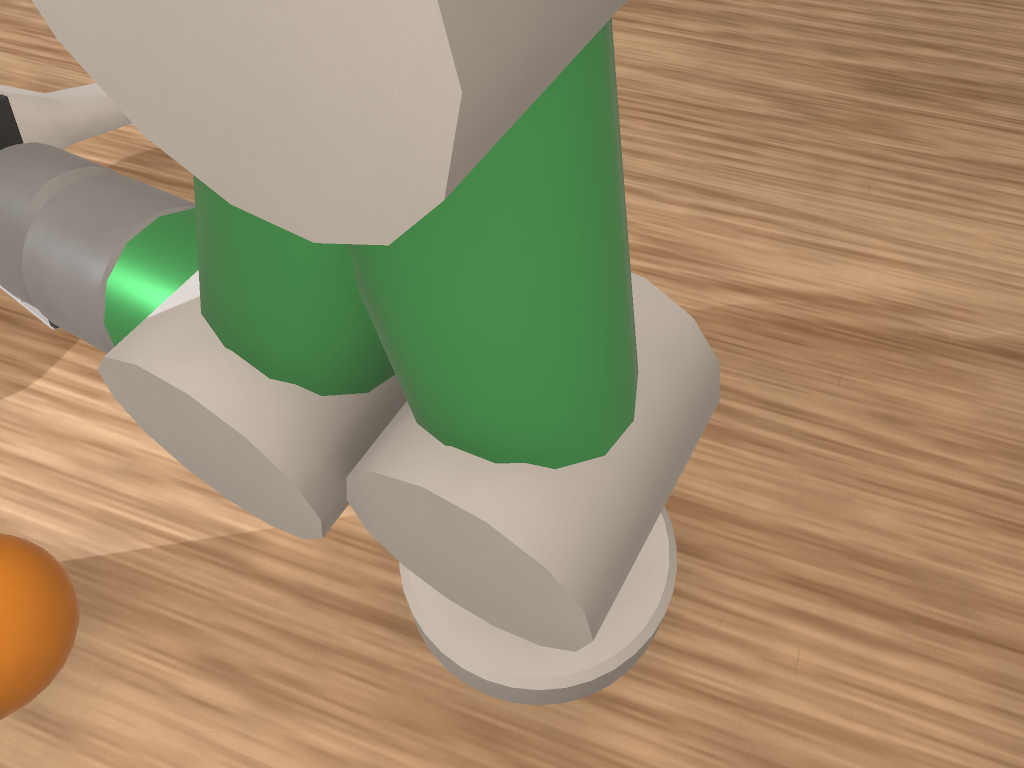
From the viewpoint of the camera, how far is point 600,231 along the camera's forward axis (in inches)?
7.18

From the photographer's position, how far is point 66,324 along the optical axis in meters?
0.33

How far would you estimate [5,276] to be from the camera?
1.177 feet

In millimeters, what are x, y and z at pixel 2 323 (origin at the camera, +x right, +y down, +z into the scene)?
(-310, -37, 477)

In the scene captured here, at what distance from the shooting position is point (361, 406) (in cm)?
26.2

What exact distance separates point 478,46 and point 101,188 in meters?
0.28

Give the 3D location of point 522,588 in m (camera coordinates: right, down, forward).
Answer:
(0.003, 0.064, 0.244)

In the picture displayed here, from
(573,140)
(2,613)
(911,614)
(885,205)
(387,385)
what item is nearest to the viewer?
(573,140)

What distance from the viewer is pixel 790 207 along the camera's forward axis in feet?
1.72

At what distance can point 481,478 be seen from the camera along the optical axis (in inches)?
8.86

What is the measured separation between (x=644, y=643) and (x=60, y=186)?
312mm

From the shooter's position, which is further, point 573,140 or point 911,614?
point 911,614

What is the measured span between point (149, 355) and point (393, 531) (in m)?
0.10

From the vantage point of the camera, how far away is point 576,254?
177mm

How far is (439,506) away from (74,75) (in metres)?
0.58

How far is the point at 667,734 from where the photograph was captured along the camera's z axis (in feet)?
1.12

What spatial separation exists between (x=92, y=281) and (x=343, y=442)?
127 millimetres

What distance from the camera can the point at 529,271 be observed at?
0.571 ft

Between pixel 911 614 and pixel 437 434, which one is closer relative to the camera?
pixel 437 434

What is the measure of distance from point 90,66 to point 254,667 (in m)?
0.29

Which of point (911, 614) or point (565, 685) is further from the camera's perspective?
point (911, 614)

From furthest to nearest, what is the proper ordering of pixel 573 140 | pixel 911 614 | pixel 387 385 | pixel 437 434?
pixel 911 614
pixel 387 385
pixel 437 434
pixel 573 140

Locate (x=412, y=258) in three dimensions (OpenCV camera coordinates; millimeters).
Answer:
(-22, -27, 170)
